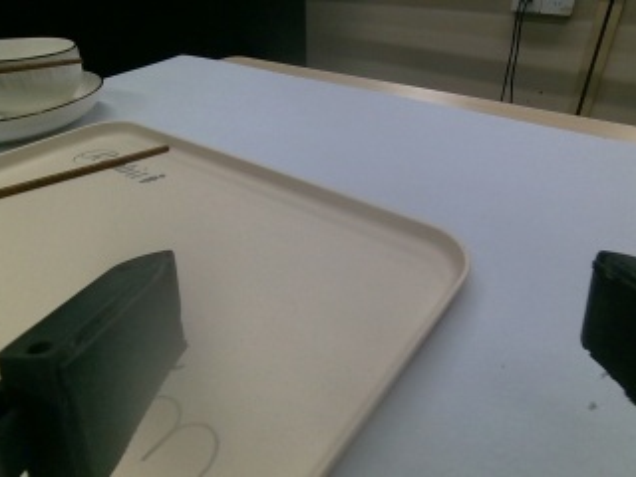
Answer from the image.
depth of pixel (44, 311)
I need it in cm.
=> 23.0 centimetres
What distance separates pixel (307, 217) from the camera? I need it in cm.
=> 28.5 centimetres
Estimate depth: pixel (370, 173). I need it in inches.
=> 13.2 inches
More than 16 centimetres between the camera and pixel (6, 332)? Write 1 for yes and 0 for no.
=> 1
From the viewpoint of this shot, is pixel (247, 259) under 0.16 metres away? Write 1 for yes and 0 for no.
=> 0
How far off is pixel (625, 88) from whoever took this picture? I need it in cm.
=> 131.0 centimetres
